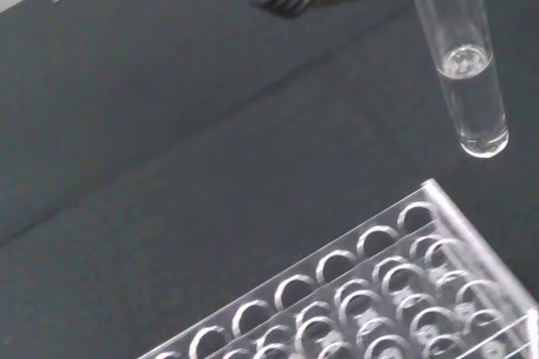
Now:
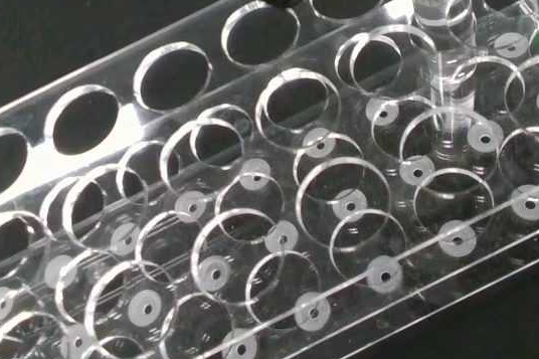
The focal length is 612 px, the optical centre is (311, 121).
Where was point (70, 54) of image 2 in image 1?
[157, 310]
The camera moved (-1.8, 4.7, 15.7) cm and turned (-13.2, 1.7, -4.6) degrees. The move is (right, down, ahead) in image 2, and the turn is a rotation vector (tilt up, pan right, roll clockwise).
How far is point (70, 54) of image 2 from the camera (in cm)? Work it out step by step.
Same point in image 1: (157, 310)
Lens distortion: small
Without the rotation = (157, 310) rotated by (13.2, -1.7, 4.6) degrees = (135, 151)
Parallax in y = 151 − 54 = 97 px
Pixels from centre = 151 − 121 = 30 px
Depth = (focal length × move down − pixels from centre × move ahead) ÷ parallax = (612 × 4.7 − 30 × 15.7) ÷ 97 = (2876.4 − 471) ÷ 97 = 2405.4 ÷ 97 = 24.8 cm
